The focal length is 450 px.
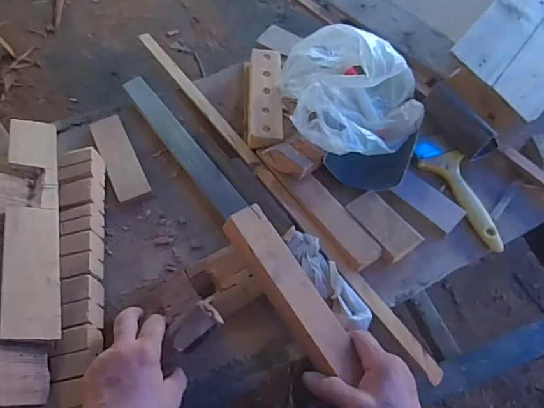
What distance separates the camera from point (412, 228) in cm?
54.2

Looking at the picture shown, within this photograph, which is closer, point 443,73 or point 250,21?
point 443,73

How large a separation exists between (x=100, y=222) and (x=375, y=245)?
32.3 centimetres

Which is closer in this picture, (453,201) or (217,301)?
(217,301)

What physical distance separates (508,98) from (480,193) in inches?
5.12

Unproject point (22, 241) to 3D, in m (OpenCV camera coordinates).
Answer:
(-0.261, 0.039, 0.456)

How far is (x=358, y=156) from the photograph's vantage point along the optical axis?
1.902 ft

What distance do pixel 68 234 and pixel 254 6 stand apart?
164.9 cm

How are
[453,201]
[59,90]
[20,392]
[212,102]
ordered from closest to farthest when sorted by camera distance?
1. [20,392]
2. [453,201]
3. [212,102]
4. [59,90]

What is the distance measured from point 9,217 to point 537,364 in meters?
1.233

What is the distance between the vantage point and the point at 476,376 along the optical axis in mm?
493

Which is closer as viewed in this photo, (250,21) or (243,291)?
(243,291)

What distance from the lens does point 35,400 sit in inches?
15.31

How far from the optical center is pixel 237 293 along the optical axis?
0.490 m

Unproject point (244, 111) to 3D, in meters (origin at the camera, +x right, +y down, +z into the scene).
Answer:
(-0.040, -0.131, 0.638)

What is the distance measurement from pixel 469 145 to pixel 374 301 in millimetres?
255

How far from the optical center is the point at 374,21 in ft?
2.376

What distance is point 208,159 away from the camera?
0.580 m

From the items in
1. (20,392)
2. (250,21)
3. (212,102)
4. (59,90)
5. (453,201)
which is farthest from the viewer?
(250,21)

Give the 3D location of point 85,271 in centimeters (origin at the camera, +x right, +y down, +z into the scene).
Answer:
(-19.7, 7.2, 46.4)

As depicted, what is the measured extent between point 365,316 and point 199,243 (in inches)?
8.10

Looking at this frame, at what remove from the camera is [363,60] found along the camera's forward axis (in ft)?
1.853

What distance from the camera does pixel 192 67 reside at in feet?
5.426
